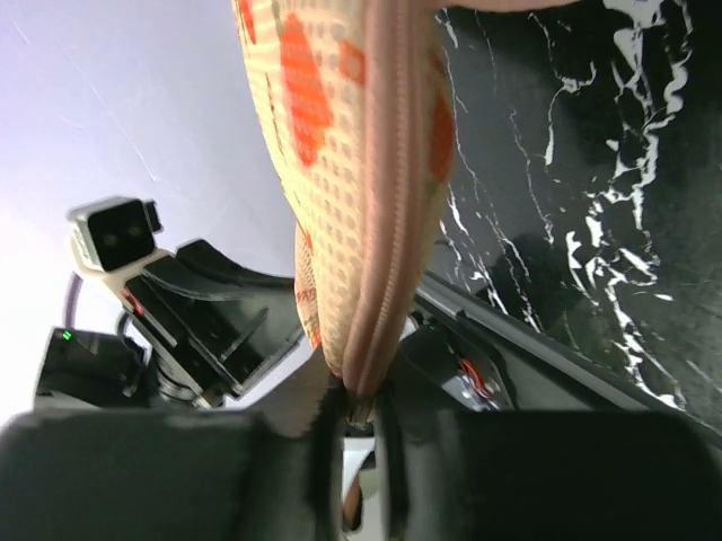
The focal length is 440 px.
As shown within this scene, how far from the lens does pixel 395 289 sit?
90mm

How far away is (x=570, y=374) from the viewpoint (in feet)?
0.908

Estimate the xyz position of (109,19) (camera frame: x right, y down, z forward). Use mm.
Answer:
(-317, -317, 541)

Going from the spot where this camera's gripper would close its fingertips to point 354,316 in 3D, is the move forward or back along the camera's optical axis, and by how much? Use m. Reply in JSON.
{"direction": "back", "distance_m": 0.054}

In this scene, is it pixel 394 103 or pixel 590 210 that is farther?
pixel 590 210

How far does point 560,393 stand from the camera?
0.975 feet

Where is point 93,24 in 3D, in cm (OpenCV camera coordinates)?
(-33.6, -31.0, 53.9)

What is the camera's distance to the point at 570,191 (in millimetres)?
182

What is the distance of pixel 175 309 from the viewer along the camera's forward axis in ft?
0.905

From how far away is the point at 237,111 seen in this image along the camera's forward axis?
612 mm

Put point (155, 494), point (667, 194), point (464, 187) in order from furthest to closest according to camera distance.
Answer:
point (464, 187)
point (667, 194)
point (155, 494)

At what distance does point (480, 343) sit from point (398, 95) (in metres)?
0.333

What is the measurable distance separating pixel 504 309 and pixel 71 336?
304 mm

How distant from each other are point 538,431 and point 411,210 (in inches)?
2.15

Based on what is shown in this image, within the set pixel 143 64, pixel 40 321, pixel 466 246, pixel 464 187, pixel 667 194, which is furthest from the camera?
pixel 40 321

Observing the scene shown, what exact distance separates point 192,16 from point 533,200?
0.552 metres

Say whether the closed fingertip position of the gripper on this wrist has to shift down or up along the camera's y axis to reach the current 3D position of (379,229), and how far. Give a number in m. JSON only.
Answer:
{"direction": "up", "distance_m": 0.028}

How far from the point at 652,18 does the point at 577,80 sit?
3.3 cm

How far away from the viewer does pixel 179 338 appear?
10.76 inches

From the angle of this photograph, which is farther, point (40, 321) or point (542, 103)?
point (40, 321)

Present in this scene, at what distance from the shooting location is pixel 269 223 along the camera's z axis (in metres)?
0.675

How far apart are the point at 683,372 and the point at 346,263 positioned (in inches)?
6.48

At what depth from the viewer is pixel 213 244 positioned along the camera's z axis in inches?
26.04

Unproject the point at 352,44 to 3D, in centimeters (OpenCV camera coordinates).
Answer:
(-0.2, -3.9, 7.4)

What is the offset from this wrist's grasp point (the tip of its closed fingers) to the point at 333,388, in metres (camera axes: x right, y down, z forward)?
(-0.005, 0.005, -0.052)

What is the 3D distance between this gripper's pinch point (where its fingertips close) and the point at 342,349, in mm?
49

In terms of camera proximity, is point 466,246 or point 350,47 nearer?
point 350,47
